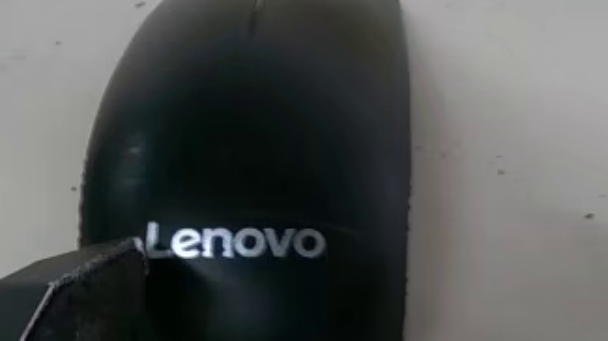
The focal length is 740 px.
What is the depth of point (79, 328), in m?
0.07
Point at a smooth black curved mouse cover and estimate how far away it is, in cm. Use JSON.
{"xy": [247, 147], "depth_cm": 11.8}
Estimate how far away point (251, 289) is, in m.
0.11
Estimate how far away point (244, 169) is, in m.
0.12
